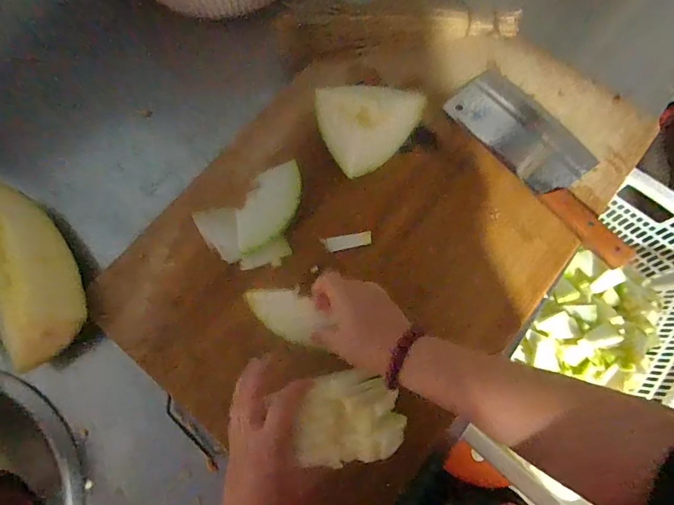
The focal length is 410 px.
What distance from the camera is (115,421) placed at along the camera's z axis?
488 millimetres

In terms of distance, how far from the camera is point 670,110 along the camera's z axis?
128.3cm

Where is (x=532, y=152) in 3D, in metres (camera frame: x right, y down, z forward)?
(0.257, -0.131, 0.537)

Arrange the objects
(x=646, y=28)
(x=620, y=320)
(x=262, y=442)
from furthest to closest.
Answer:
(x=646, y=28) > (x=620, y=320) > (x=262, y=442)

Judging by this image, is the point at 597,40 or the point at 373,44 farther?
the point at 597,40

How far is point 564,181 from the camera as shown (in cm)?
52.3

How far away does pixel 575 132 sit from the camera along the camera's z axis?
21.40 inches

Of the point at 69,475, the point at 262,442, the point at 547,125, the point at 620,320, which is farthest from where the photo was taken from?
the point at 620,320

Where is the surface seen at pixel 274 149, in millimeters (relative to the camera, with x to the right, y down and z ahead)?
(-82, -135, 538)

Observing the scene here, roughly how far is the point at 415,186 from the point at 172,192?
325mm

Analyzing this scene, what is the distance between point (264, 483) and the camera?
36.9 centimetres

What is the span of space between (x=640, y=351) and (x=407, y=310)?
49.6 centimetres

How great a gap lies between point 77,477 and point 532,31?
3.595 feet

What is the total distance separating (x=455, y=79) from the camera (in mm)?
566

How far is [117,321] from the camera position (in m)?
0.482

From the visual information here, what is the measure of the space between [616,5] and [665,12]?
0.271 ft

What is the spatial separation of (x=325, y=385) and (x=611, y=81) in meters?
0.876

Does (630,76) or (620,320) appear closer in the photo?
(620,320)

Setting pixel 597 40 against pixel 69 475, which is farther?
pixel 597 40

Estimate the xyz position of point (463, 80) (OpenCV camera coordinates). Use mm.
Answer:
(175, -238, 564)

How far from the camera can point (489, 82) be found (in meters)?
0.561

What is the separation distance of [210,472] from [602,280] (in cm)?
72.6

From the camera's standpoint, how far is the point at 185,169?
559 millimetres
